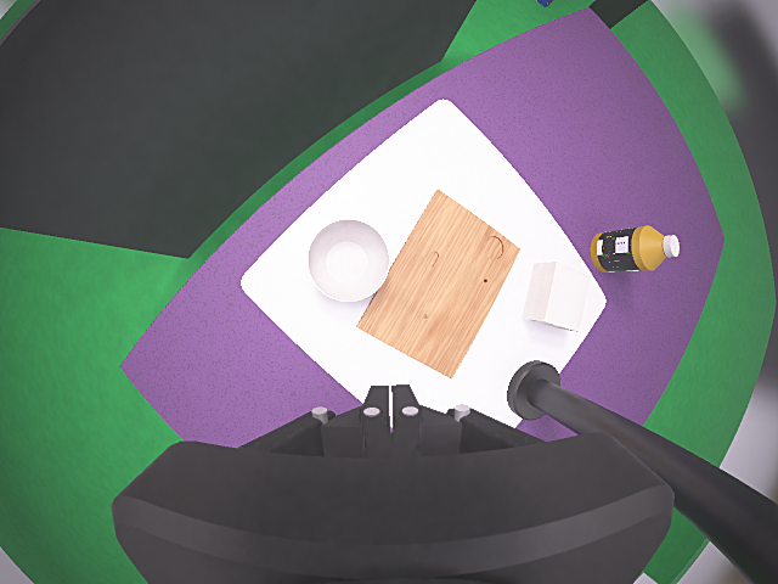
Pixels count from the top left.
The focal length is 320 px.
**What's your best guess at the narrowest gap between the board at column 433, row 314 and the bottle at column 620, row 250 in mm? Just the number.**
153

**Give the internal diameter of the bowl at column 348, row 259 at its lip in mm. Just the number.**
86

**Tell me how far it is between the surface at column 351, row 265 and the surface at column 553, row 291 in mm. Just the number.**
258

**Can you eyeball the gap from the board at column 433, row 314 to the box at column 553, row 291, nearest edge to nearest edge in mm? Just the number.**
34

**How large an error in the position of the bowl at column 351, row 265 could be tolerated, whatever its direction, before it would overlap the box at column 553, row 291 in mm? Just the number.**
208

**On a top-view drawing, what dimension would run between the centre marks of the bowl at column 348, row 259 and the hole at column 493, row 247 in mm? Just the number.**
192

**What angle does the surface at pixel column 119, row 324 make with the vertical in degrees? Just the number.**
90

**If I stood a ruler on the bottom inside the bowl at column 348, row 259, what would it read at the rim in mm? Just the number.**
43

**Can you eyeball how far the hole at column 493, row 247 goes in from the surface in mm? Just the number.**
4

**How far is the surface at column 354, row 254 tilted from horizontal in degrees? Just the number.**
0

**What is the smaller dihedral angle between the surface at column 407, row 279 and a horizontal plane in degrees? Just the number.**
0

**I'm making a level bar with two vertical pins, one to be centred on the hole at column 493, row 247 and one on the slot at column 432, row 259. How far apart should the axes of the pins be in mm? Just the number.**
89

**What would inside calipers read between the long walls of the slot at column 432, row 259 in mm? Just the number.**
11

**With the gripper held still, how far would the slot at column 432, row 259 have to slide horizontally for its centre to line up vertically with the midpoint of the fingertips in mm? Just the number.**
126

